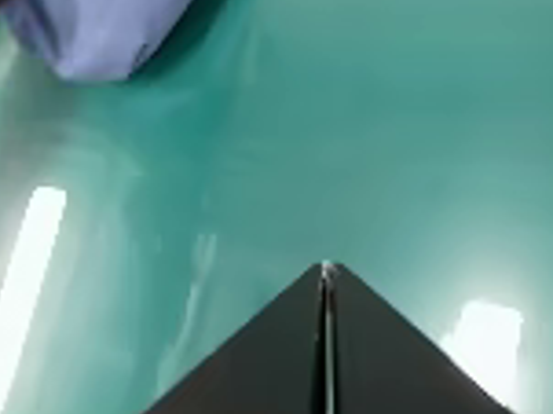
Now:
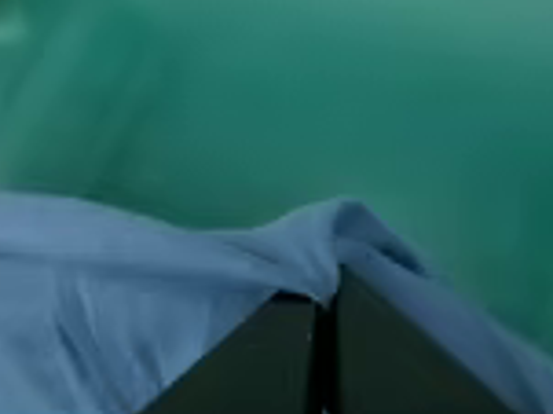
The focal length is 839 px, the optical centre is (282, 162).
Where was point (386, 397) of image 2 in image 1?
on the gripper
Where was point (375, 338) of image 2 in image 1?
on the gripper
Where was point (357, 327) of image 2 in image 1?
on the gripper
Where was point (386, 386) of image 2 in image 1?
on the gripper
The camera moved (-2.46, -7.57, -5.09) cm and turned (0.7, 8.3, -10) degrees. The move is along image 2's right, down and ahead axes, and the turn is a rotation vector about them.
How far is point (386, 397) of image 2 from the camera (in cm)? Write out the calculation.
Match in image 1: it moves with the camera, so can't triangulate
Depth by eye ≈ 11.3 cm
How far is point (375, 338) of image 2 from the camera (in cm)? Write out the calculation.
Match in image 1: it moves with the camera, so can't triangulate
Depth by eye ≈ 13.1 cm
